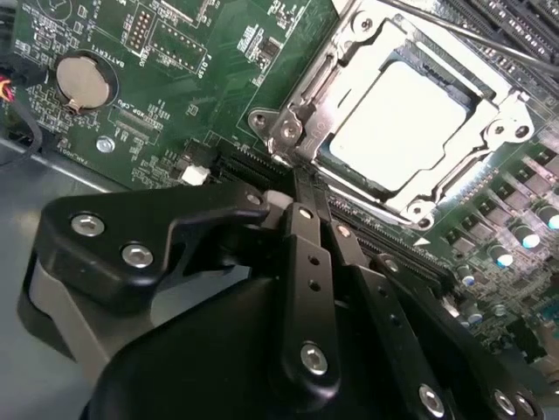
Estimate the distance between the camera and the green motherboard at x=201, y=95.
A: 453 millimetres
B: 140 millimetres
C: 252 millimetres
Answer: B
Checking: how far is the point at x=325, y=115 from my camera right now?
A: 353 millimetres
B: 218 millimetres
C: 84 millimetres
D: 135 millimetres
Answer: D
Tell me the distance from the viewpoint to the cpu cover at x=490, y=105.
A: 31 millimetres
B: 63 millimetres
C: 132 millimetres
D: 273 millimetres
Answer: C
